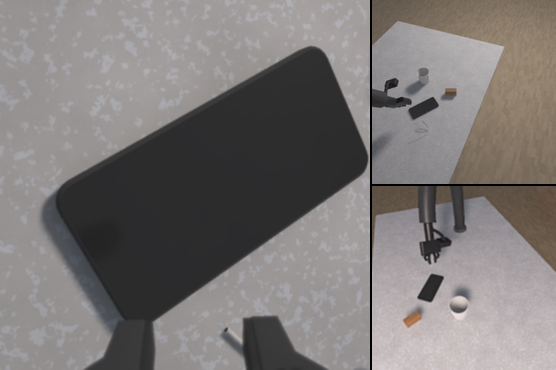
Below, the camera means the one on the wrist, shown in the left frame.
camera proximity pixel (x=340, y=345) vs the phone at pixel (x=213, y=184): the phone at pixel (x=213, y=184)
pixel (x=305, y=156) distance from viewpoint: 0.239 m
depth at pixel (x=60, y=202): 0.196 m
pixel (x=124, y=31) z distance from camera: 0.210 m
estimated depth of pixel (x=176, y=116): 0.221 m
